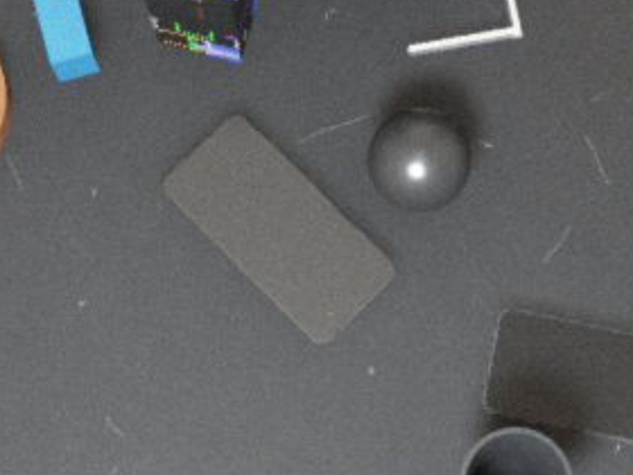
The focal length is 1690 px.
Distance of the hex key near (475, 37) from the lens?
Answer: 1.118 meters
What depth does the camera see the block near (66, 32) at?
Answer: 1.082 meters
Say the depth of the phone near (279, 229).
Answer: 1.094 meters
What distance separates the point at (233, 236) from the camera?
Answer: 1.093 meters
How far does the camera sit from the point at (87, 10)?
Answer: 1.129 meters
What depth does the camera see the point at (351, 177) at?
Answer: 1.108 meters
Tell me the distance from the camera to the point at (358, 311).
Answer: 1.084 meters
